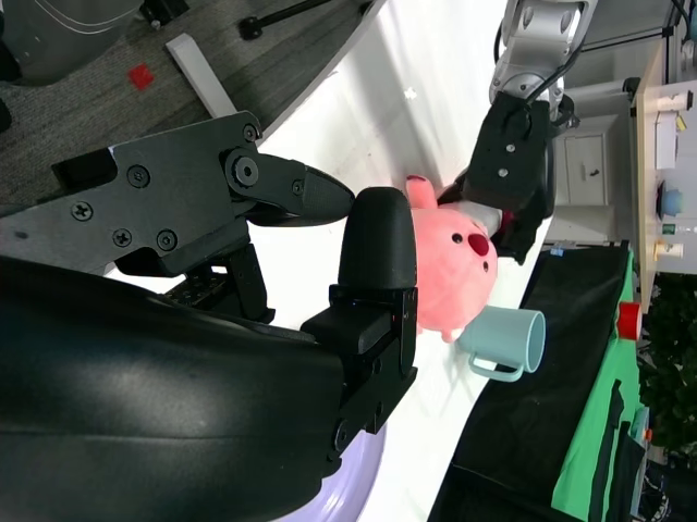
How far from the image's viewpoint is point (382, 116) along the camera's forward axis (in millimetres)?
442

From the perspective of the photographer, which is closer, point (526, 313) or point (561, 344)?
point (526, 313)

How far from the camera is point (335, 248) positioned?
399 millimetres

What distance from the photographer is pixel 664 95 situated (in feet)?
6.713

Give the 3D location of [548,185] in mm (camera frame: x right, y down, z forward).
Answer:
(182, -73, 395)

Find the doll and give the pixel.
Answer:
(452, 268)

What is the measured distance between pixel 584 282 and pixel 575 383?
339 mm

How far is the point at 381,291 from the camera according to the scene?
125 millimetres

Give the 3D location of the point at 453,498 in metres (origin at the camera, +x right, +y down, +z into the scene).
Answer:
(0.224, 0.516, 0.935)

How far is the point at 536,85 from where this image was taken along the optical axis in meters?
0.338

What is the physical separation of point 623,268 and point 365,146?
1.152m

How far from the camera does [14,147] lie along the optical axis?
79.2 cm

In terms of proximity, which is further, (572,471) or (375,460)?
(572,471)

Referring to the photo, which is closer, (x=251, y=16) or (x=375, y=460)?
(x=375, y=460)

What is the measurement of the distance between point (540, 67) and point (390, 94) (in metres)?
0.159

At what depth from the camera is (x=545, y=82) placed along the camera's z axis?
0.335 metres

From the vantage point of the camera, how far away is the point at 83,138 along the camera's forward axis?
880 millimetres

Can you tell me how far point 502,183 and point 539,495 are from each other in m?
0.822
